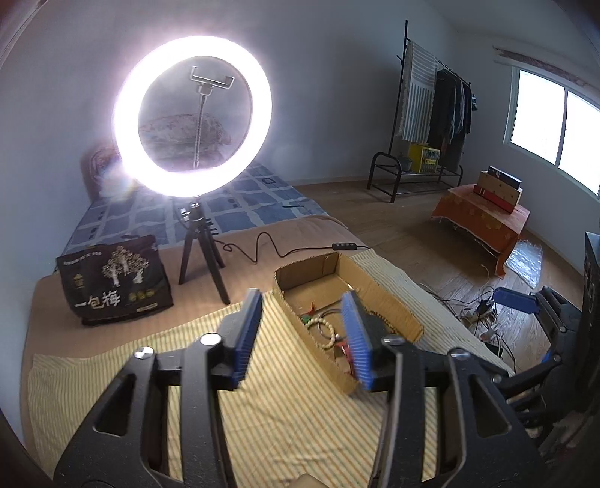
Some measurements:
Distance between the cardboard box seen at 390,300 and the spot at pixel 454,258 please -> ~1165mm
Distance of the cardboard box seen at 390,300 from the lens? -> ~407mm
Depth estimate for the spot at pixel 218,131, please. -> ~325mm
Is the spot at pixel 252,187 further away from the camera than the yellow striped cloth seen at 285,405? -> Yep
